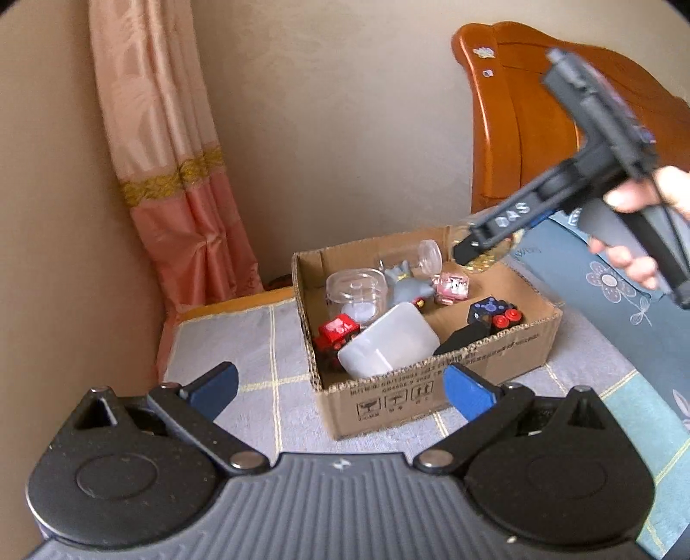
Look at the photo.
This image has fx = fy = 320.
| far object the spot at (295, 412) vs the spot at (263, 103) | spot at (263, 103) |
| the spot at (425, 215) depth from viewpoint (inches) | 40 |
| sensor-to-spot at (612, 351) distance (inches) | 12 |
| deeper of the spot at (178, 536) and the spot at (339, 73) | spot at (339, 73) |
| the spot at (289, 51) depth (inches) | 28 |
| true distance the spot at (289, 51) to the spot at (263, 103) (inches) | 7 |
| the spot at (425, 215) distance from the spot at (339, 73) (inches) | 21 |
